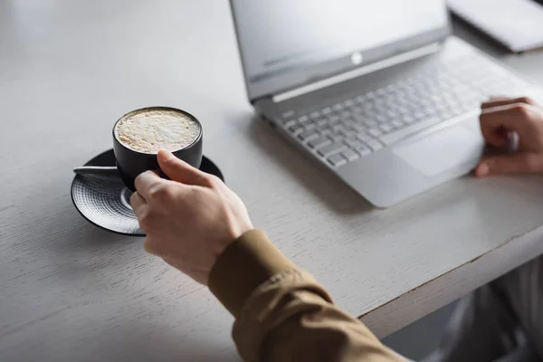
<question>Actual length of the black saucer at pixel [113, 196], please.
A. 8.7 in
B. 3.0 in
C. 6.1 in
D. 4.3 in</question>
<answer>C. 6.1 in</answer>
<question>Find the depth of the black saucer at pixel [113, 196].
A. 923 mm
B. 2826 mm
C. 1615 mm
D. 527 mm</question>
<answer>A. 923 mm</answer>
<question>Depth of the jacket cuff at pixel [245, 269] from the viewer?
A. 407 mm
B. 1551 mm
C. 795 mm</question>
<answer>C. 795 mm</answer>
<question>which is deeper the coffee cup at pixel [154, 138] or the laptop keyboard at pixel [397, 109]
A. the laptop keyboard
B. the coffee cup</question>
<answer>A. the laptop keyboard</answer>
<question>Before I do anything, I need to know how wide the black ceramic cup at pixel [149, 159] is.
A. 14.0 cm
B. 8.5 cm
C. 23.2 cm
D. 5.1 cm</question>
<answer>B. 8.5 cm</answer>
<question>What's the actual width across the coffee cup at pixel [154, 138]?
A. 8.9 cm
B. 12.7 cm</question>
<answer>A. 8.9 cm</answer>
